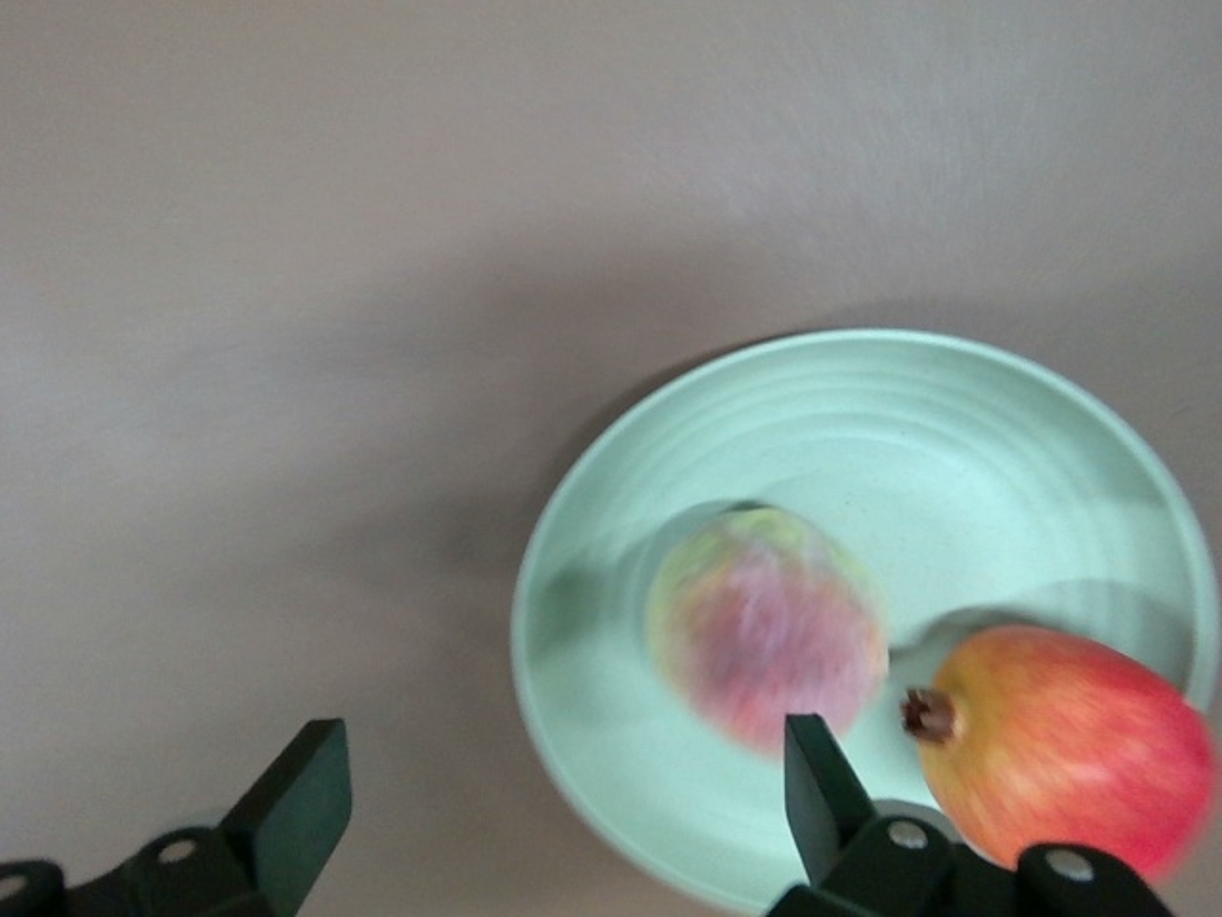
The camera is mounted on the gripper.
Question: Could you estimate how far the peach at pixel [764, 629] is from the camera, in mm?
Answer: about 214 mm

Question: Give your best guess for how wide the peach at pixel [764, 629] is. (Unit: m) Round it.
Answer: about 0.07 m

